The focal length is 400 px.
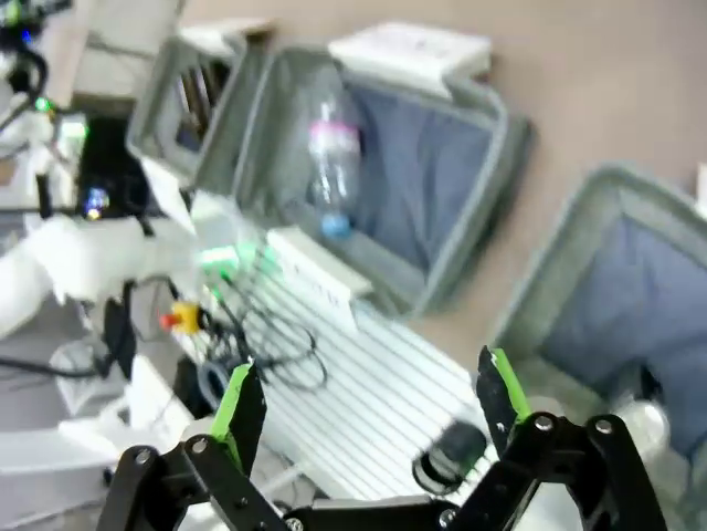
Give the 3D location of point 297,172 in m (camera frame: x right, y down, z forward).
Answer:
(-0.072, -0.132, 0.507)

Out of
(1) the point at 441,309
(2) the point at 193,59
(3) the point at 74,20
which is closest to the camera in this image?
(1) the point at 441,309

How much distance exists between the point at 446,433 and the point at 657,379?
32.3cm

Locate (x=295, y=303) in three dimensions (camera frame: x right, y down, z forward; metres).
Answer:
(-0.108, 0.053, 0.739)

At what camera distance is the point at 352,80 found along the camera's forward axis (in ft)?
1.46

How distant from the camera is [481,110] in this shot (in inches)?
13.51

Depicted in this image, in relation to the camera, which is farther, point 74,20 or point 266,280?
point 74,20

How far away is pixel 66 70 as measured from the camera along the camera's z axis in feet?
3.92

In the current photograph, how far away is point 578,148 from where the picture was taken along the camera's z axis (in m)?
0.33

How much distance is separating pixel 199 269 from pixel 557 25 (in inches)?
28.50

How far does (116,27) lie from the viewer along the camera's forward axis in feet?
6.00

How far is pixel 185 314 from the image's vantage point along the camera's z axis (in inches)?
34.62

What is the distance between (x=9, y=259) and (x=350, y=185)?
0.57 meters

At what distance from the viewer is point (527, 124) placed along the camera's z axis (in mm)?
353

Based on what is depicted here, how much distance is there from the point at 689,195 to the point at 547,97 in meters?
0.17

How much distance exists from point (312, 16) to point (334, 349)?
54.0 cm

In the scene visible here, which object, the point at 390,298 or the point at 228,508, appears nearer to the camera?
the point at 228,508

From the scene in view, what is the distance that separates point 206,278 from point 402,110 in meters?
0.54

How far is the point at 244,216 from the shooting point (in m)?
0.47

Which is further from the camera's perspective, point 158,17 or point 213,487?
point 158,17

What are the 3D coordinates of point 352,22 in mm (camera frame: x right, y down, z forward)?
(-1, -324, 452)

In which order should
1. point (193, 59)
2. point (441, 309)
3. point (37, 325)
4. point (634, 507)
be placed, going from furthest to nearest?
point (37, 325) > point (193, 59) > point (441, 309) > point (634, 507)

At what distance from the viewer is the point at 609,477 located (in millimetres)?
79
